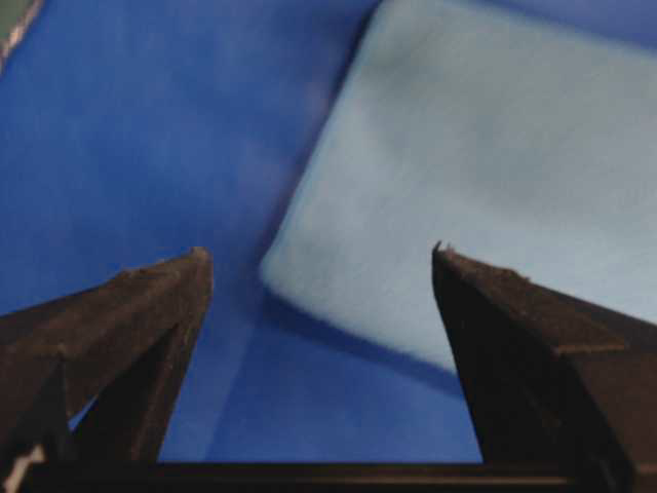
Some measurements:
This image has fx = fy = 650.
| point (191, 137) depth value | 245 mm. |
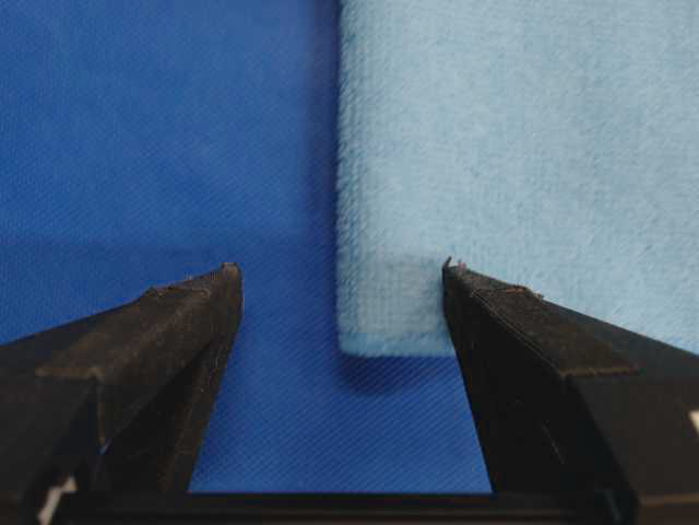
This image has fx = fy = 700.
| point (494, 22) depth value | 158 mm. |
